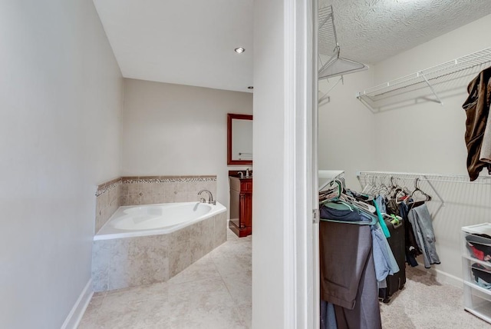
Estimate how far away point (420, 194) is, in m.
2.24
